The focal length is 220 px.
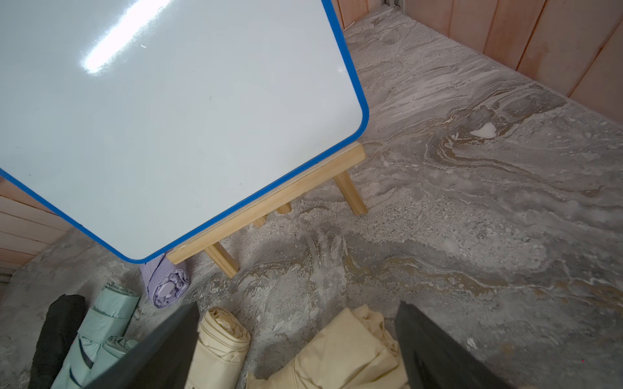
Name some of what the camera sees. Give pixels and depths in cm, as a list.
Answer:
- cream umbrella [351, 349]: 15.5 cm

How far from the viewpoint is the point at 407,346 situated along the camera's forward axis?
0.284 ft

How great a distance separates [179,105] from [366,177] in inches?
8.32

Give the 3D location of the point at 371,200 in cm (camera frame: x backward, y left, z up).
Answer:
(-25.7, -8.6, -1.0)

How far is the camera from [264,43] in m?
0.158

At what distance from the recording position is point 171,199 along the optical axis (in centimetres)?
22.0

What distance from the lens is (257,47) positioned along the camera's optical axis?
0.523ft

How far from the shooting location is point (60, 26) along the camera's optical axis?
5.81 inches

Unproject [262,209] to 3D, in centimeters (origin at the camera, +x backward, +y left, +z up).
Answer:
(-21.6, 3.7, -1.6)

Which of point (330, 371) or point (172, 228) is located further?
point (172, 228)

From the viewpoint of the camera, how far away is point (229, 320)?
9.33 inches

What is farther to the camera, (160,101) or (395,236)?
(395,236)

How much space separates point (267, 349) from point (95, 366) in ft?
0.841

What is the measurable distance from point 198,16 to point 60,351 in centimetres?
50.4

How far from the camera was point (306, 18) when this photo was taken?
15.2cm

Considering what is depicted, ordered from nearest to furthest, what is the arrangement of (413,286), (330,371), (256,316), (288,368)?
(330,371), (288,368), (413,286), (256,316)

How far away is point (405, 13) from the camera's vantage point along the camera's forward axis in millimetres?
398

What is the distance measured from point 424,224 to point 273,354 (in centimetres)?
20.4
